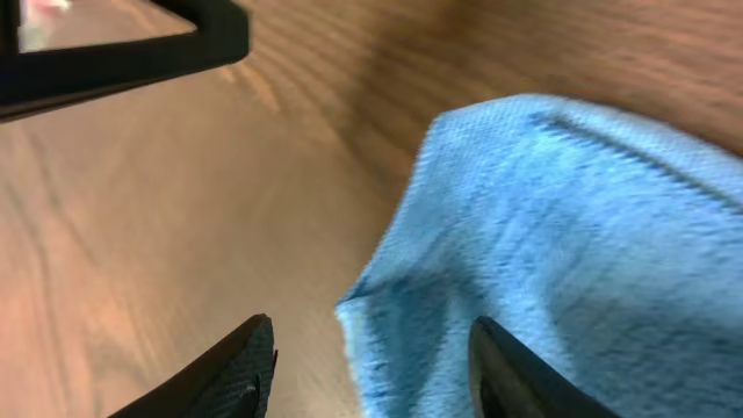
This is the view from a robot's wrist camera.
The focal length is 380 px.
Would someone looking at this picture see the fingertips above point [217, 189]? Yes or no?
No
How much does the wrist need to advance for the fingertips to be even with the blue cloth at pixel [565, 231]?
5.5 centimetres
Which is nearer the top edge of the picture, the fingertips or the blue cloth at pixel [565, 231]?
The blue cloth at pixel [565, 231]
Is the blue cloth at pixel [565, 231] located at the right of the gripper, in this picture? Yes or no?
Yes
